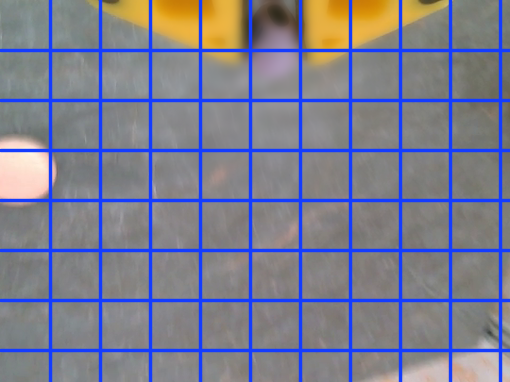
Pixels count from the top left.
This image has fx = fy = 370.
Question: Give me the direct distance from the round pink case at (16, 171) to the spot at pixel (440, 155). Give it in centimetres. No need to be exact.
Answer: 45 centimetres

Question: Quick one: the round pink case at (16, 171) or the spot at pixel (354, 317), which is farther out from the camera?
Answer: the spot at pixel (354, 317)

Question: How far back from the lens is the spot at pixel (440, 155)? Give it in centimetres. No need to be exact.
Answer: 46 centimetres

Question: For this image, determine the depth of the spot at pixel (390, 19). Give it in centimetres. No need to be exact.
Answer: 7 centimetres

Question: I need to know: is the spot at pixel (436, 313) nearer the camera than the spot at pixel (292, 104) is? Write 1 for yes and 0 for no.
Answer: 0

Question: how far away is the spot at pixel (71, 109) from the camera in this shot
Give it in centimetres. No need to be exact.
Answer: 29 centimetres

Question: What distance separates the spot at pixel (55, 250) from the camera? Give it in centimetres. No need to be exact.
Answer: 32 centimetres

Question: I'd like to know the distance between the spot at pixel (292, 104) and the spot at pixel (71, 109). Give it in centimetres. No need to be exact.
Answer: 19 centimetres

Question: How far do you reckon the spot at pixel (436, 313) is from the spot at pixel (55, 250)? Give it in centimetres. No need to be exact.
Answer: 55 centimetres

